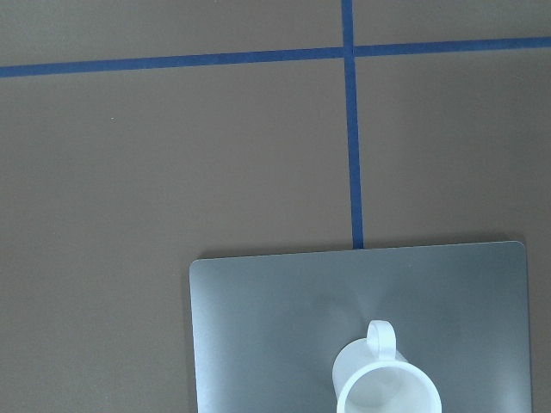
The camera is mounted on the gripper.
Input: What's the camera's distance to pixel x=443, y=274?
Output: ~35.9 cm
Input: How far away from the viewer does pixel x=80, y=72 sit?
Output: ~36.4 cm
Input: So how far away from us is pixel x=71, y=394 in this picture?
Output: ~36.8 cm
Input: Is the separation between pixel x=473, y=44 and the camera under 90 cm?
Output: Yep
Input: What is the depth value of pixel x=181, y=212?
Output: ~36.7 cm
Input: Give me the depth of pixel x=36, y=364.
Output: ~36.8 cm
